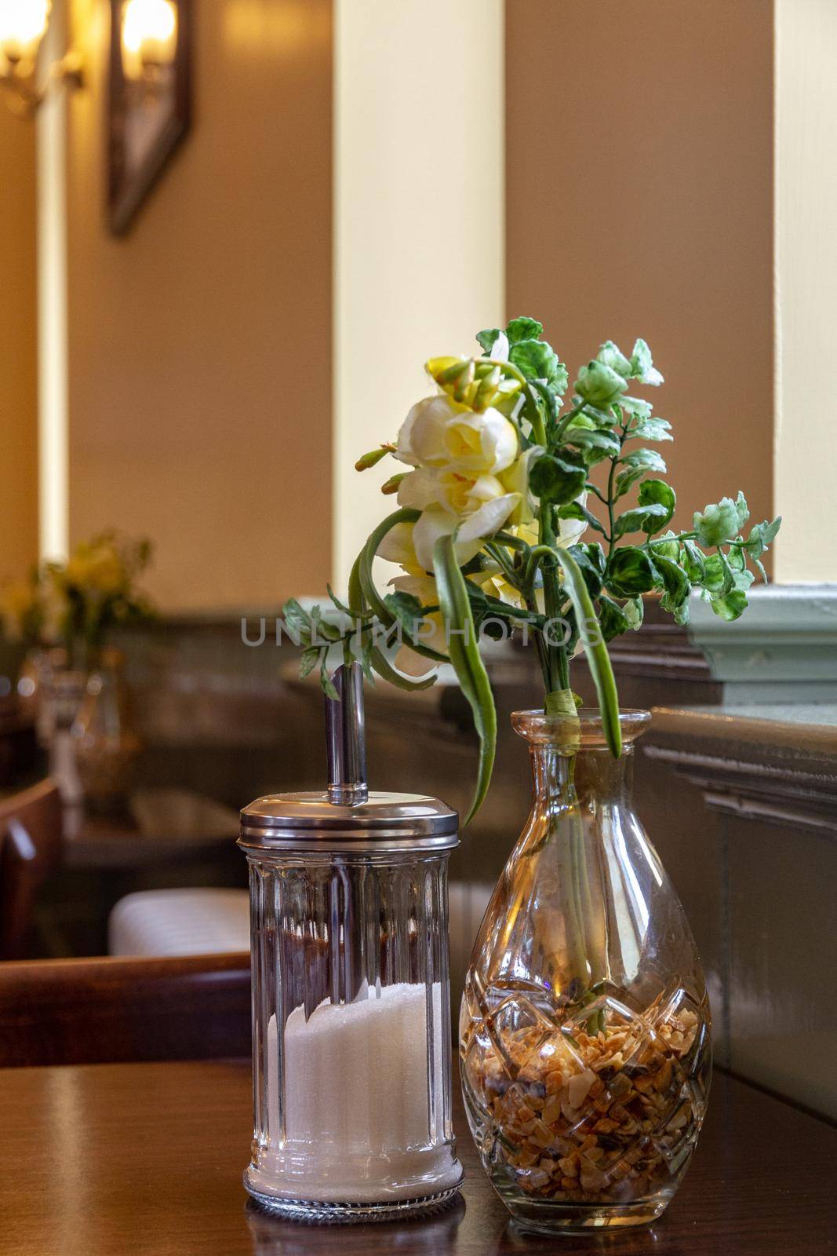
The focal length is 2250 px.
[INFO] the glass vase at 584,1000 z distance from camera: 75.3 centimetres
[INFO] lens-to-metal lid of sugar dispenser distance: 80.2 centimetres
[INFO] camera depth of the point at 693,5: 113.8 centimetres
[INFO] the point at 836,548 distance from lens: 104.2 centimetres
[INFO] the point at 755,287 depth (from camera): 106.0 centimetres
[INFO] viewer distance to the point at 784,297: 104.4 centimetres
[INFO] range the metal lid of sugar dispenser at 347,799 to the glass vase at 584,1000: 11.4 centimetres
